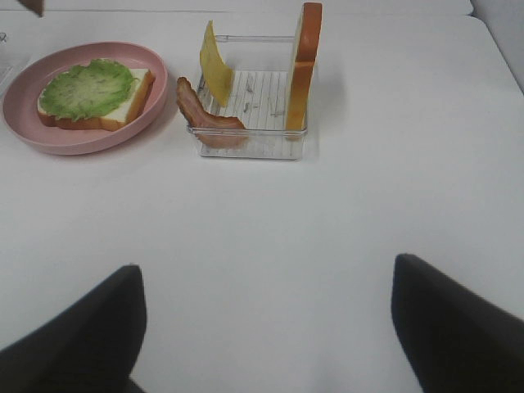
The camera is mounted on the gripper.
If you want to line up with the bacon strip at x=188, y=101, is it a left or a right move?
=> left
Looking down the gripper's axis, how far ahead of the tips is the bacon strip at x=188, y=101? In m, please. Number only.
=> 0.34
